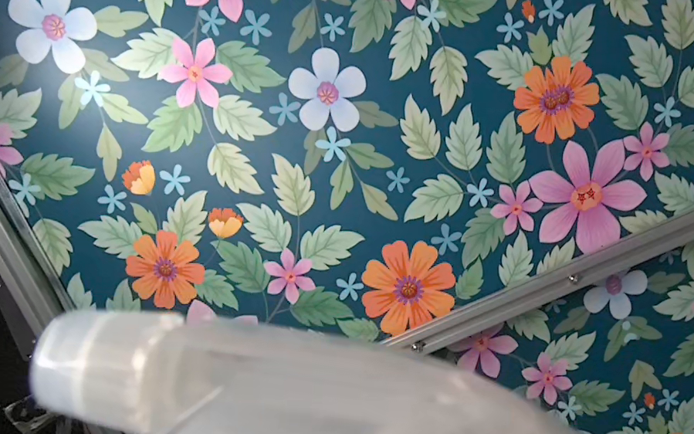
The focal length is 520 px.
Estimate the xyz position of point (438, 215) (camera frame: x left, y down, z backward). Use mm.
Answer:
(-118, -1, -640)

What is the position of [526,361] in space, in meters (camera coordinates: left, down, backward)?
(-0.240, 0.178, -0.642)

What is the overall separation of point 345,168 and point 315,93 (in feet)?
0.287

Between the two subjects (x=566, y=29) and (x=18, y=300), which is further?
(x=18, y=300)

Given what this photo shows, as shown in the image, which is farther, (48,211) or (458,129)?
(48,211)

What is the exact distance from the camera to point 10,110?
2.304ft

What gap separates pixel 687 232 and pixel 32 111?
785mm

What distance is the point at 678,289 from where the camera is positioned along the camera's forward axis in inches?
23.81

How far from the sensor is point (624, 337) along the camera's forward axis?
2.033 ft

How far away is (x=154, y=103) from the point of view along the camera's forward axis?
0.680 metres

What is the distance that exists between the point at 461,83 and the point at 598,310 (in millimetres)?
321

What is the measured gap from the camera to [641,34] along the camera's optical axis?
59.2 centimetres

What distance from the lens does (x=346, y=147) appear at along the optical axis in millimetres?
652

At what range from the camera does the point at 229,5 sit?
663 millimetres

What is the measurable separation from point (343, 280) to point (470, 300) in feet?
0.534

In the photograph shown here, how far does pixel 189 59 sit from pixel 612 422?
0.682 metres

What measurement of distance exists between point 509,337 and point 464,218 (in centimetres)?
15.8

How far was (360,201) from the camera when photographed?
653mm

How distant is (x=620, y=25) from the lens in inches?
23.46

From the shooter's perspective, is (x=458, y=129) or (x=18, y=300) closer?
(x=458, y=129)

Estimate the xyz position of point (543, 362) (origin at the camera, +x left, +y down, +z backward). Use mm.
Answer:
(-264, 180, -638)
